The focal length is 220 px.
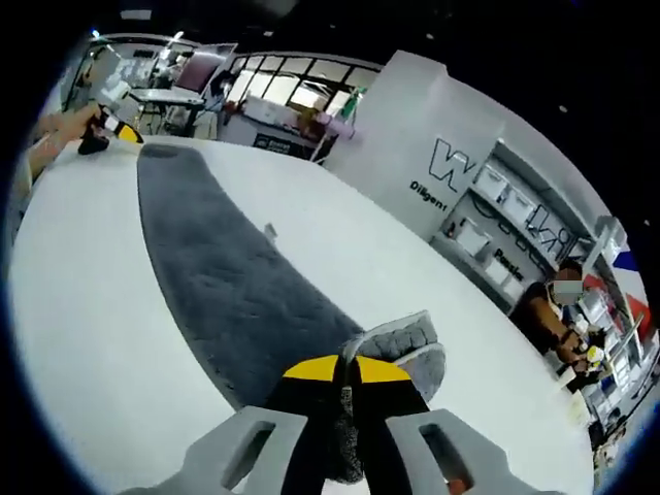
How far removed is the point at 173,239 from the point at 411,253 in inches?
24.34

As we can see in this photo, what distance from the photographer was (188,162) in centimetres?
34.1

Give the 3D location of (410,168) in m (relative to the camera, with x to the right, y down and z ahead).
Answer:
(0.829, -1.075, 2.398)

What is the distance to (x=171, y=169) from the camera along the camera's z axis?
0.295 m

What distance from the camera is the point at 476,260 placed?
2.178 metres

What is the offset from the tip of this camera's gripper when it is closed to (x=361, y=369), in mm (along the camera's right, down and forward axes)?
(-2, -1, -32)

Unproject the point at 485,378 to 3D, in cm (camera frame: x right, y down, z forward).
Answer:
(27.5, 23.5, 30.6)

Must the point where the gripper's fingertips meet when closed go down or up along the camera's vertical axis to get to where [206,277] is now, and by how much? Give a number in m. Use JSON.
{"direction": "up", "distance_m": 0.034}

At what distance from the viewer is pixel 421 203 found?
2.442 meters

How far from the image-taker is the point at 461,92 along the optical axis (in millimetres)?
1809

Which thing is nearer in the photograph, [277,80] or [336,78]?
[336,78]

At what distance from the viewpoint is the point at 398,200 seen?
255.5 cm

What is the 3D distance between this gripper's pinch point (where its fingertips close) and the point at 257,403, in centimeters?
9.6

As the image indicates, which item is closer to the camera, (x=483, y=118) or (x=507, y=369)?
(x=507, y=369)

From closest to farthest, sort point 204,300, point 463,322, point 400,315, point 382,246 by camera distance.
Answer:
point 204,300
point 400,315
point 463,322
point 382,246

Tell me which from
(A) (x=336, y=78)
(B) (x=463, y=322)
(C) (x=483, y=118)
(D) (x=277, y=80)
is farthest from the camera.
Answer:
(D) (x=277, y=80)

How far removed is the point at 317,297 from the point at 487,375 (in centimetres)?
37.5

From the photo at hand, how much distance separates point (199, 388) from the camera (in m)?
0.116

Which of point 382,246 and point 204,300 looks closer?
point 204,300

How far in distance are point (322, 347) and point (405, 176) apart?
261.0 centimetres

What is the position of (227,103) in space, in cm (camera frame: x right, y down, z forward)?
(-143.5, -191.8, 193.1)

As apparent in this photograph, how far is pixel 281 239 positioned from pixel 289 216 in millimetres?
99

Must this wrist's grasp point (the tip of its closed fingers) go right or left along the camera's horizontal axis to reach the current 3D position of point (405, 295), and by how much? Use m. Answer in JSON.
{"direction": "right", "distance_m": 0.113}

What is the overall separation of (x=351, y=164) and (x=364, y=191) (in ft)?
1.310

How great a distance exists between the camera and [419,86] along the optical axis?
1.975 meters

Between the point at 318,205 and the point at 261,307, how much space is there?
0.398m

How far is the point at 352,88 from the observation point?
2.933m
